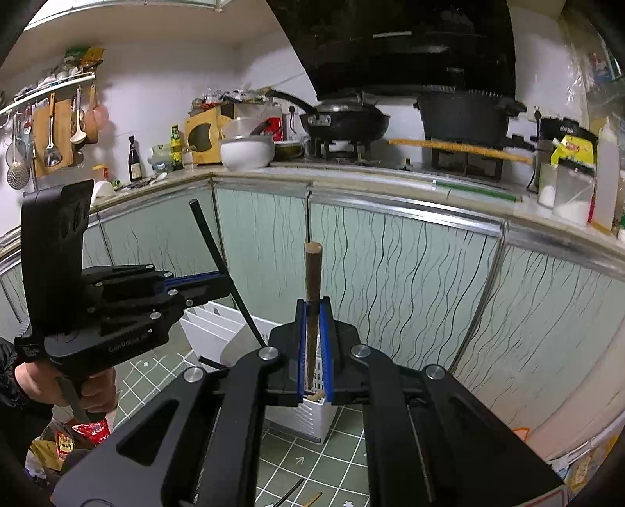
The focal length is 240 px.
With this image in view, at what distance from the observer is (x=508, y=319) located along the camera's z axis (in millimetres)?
347

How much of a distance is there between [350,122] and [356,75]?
385 millimetres

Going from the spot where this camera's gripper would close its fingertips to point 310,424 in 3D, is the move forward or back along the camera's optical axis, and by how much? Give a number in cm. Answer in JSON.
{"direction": "forward", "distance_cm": 12.2}

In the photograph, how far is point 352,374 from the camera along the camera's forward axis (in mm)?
74

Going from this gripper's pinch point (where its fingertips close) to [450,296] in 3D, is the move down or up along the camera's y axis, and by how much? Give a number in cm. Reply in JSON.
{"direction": "down", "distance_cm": 6.4}

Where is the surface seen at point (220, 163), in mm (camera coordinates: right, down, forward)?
(-434, -420, 1061)

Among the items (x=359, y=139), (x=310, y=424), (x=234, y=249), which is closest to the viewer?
(x=310, y=424)

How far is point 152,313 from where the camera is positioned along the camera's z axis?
0.119 metres

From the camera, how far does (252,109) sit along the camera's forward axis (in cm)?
98.0

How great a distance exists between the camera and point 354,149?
865 mm

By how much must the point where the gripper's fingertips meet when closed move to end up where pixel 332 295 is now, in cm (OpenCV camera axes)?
(6.1, 9.0, 52.4)

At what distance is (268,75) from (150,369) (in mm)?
1531

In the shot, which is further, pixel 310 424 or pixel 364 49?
pixel 364 49

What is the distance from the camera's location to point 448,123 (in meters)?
0.494

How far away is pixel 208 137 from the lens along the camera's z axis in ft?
3.305

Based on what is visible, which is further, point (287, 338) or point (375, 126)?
point (375, 126)

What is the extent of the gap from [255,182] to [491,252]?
63.5 centimetres

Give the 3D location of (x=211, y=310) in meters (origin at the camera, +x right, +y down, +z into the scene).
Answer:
(-0.150, 0.093, 0.334)

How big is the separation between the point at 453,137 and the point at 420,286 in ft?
1.301

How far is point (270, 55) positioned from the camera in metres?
1.095

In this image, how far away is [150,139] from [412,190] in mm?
1302

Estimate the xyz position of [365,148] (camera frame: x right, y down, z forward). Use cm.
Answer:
(19.2, -35.0, 76.4)

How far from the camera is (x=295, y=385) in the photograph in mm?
69

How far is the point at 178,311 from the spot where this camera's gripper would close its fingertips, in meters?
0.089

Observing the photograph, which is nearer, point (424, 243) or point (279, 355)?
point (279, 355)

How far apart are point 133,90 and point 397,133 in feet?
4.510

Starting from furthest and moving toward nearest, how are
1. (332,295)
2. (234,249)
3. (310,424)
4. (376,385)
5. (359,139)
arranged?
1. (234,249)
2. (359,139)
3. (332,295)
4. (310,424)
5. (376,385)
